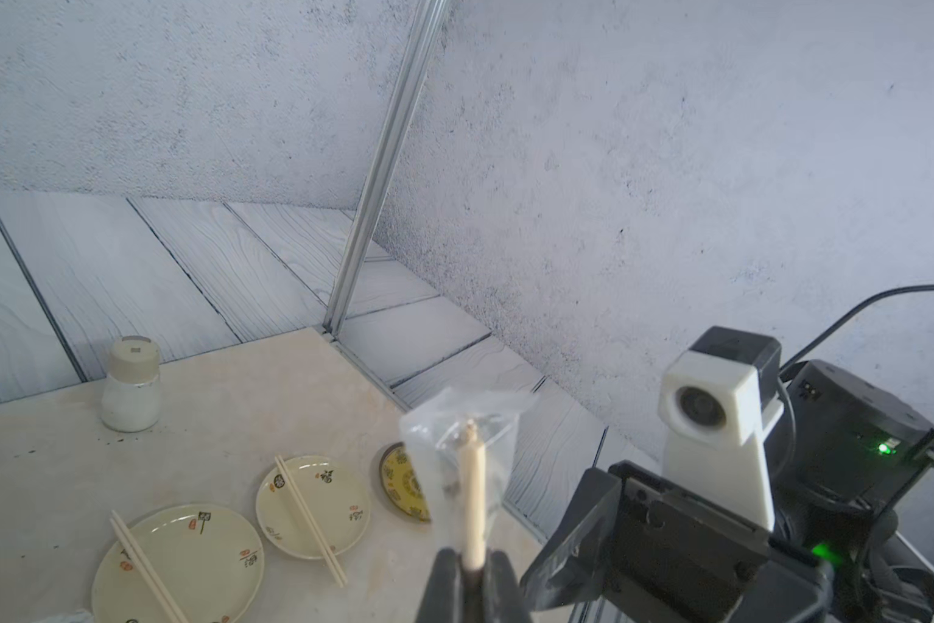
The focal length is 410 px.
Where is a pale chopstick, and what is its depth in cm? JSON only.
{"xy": [305, 511], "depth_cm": 54.1}
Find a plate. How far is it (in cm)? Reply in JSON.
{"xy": [199, 542], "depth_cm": 46.5}
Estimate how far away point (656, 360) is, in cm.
62.8
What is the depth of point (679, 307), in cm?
59.7
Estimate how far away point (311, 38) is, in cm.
56.3
